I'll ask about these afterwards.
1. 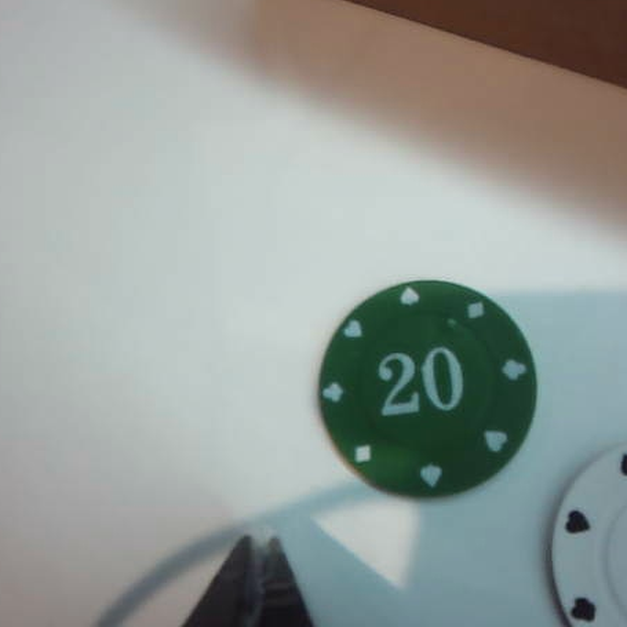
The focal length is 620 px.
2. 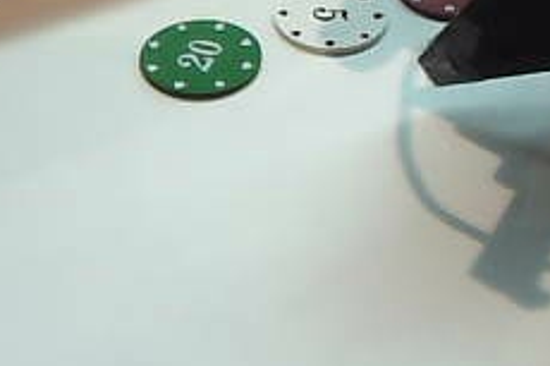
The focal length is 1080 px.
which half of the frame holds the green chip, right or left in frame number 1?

Right.

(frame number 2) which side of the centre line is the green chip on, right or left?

Left.

